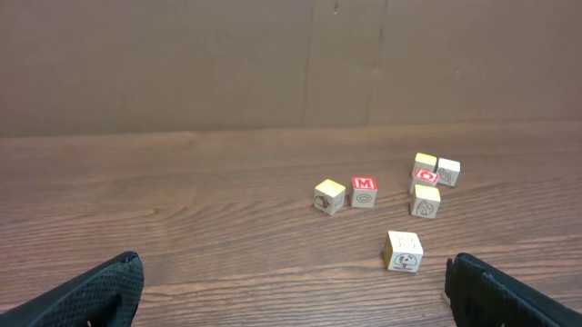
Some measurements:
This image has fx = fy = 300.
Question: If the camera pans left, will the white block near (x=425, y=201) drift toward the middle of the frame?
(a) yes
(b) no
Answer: b

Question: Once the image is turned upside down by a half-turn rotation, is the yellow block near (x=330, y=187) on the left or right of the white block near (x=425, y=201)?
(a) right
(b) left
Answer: a

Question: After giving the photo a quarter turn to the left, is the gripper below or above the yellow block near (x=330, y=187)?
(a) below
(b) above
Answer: a

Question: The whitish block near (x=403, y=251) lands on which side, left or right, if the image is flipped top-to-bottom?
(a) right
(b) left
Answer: a

